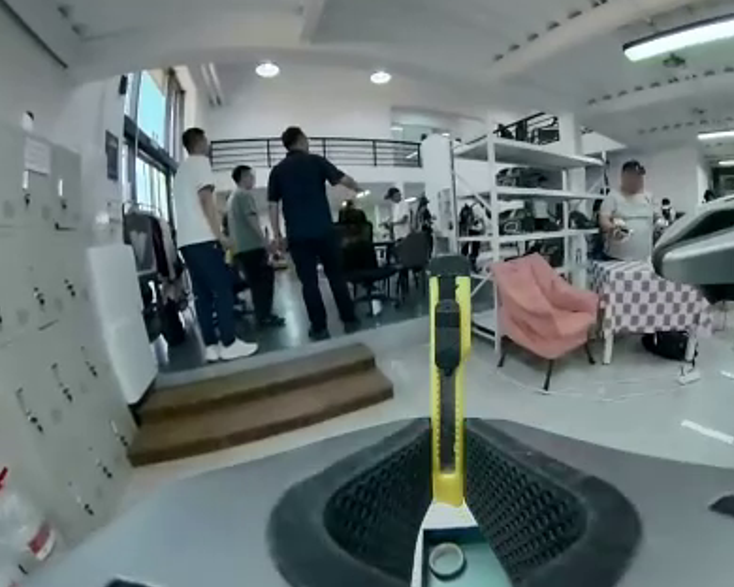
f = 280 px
Tell me the distance from the viewpoint to pixel (567, 47). [m] 1.92 m.
how far apart pixel (313, 128) and pixel (554, 379)
[m] 11.06 m.
please estimate depth for pixel (226, 93)
[m] 8.63 m.
Next, the distance between pixel (226, 93) and pixel (334, 309). [m] 9.50 m.
am i right that pixel (334, 309) is further from camera than pixel (292, 42)
Reply YES or NO. YES.
Identify whichever of pixel (554, 379) and pixel (313, 128) lies farther from the camera. Pixel (313, 128).
How far is pixel (337, 382) from me, looking through this camera, in m? 2.57 m.
How far are pixel (292, 42) and pixel (567, 47) from each other, in m? 2.84 m.
